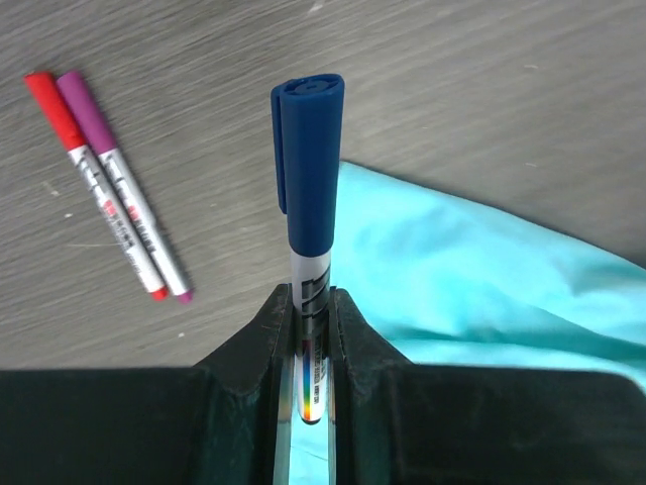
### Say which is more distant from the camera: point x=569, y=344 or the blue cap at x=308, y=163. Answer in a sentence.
Point x=569, y=344 is the farther one.

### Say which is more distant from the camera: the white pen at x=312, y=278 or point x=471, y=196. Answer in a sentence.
Point x=471, y=196 is the farther one.

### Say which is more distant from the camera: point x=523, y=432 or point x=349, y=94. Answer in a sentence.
Point x=349, y=94 is the farther one.

